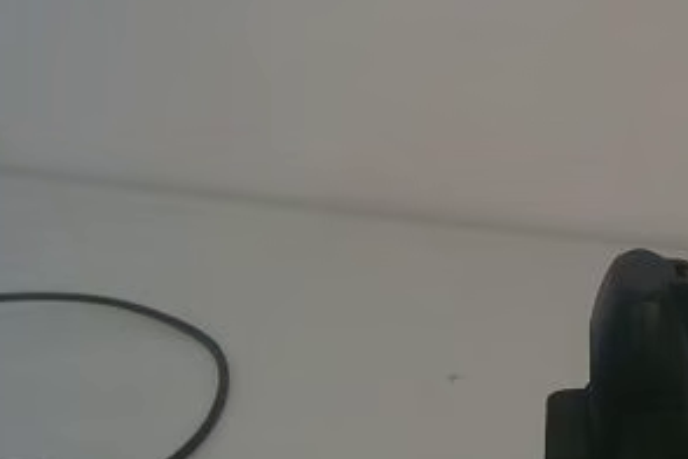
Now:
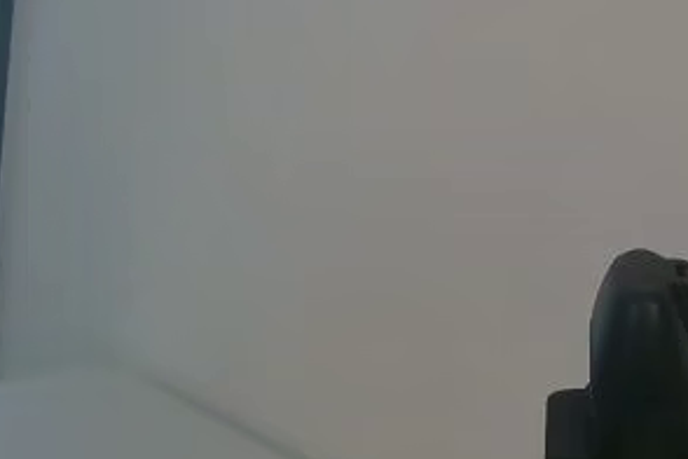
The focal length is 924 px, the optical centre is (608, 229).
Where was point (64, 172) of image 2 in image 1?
out of view
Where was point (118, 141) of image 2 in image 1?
out of view
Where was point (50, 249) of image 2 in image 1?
out of view
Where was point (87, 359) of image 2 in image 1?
out of view
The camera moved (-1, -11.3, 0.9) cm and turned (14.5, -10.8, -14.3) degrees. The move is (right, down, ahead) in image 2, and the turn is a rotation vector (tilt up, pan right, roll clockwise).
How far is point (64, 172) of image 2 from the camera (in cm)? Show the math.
Same point in image 1: out of view, so can't triangulate
Depth by eye ≈ 86.1 cm
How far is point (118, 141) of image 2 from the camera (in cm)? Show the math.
Same point in image 1: out of view, so can't triangulate
Depth by eye ≈ 81.4 cm
